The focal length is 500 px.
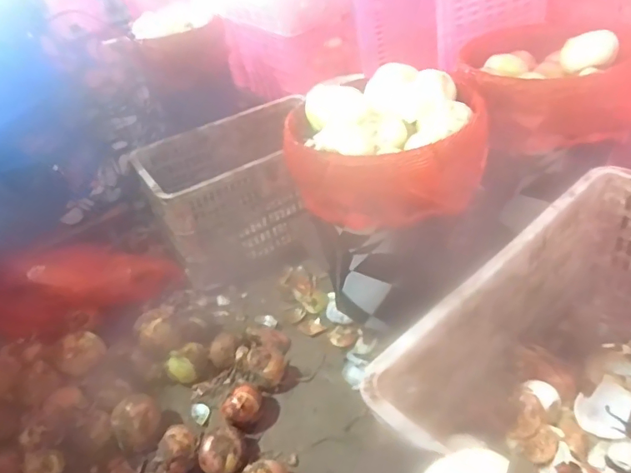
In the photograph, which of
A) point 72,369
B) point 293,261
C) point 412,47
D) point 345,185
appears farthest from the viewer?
point 412,47

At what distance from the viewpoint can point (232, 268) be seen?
1279mm

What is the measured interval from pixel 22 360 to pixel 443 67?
3.320ft

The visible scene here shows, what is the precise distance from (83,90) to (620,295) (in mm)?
1239

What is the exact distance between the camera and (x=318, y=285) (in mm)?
1192

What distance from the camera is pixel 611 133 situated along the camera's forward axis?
81.4 cm

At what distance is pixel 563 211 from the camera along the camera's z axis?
0.653 metres

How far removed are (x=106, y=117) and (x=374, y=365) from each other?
104.2cm

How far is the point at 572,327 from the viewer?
779 mm

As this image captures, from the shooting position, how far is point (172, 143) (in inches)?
54.64

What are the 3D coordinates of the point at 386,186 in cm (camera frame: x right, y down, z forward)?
(10.1, -7.1, 69.5)

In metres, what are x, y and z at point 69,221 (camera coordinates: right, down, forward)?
(-0.574, -0.036, 1.210)

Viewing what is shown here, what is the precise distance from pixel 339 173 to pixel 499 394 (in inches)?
14.52

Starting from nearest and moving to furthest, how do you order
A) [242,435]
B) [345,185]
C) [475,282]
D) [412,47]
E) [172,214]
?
[475,282]
[345,185]
[242,435]
[172,214]
[412,47]

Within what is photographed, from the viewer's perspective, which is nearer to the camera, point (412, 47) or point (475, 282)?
point (475, 282)

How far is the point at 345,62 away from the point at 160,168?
739mm

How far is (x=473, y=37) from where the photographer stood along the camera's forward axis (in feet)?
3.245

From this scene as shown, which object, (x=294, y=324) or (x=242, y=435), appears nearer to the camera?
(x=242, y=435)

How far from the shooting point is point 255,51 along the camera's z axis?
5.649 feet

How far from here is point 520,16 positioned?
3.471ft

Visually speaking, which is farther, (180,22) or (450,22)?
(180,22)

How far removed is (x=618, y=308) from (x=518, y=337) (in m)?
0.189

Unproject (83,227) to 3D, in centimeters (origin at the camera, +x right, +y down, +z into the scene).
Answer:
(-55.5, -2.1, 123.8)
